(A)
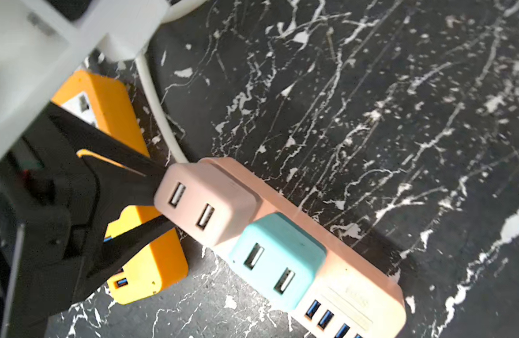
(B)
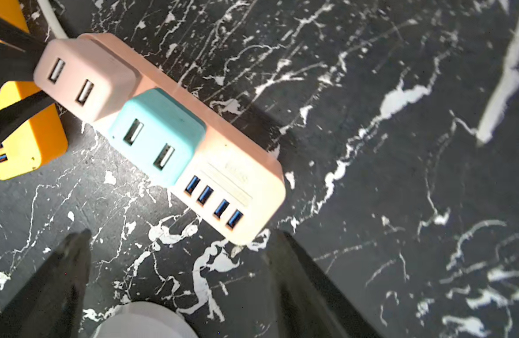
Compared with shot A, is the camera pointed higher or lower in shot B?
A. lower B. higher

A

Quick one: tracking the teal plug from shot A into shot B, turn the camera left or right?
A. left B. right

A

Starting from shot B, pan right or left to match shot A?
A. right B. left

B

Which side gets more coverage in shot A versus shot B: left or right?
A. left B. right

A

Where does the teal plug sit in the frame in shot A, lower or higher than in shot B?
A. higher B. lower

B

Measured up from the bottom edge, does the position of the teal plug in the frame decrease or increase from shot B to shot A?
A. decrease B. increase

A

